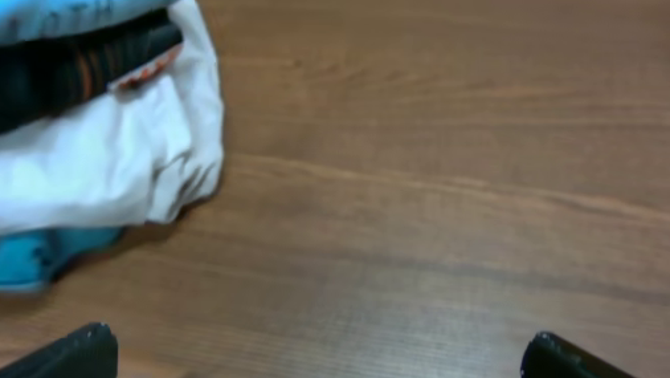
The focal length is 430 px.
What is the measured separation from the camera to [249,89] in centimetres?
38.0

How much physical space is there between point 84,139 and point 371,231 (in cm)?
18.7

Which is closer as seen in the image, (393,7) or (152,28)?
(152,28)

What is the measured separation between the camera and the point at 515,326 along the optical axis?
261mm

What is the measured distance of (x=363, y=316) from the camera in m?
0.26

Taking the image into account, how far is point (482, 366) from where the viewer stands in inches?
9.68

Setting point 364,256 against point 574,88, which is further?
point 574,88

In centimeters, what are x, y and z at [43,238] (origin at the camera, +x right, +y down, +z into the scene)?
(-16.3, 2.7, 23.3)

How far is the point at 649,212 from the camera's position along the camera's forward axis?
0.32 m

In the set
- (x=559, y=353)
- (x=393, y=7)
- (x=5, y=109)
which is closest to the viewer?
(x=559, y=353)

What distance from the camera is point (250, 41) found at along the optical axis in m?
0.42

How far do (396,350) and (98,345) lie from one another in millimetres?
193

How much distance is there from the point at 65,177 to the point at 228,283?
111 millimetres

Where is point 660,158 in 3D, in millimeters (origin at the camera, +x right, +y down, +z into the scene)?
(260, -24, 349)

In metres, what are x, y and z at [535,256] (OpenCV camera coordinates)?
(0.135, 0.045, 0.291)

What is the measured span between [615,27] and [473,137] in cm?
24.6

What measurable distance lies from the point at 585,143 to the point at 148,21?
342 mm

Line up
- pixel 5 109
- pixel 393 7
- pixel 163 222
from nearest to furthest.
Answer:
pixel 5 109 → pixel 163 222 → pixel 393 7

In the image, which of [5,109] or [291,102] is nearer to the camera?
[5,109]

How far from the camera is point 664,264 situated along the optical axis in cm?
29.1

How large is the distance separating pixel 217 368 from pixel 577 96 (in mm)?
371

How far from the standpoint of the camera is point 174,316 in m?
0.26

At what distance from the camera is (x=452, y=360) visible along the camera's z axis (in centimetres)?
24.8
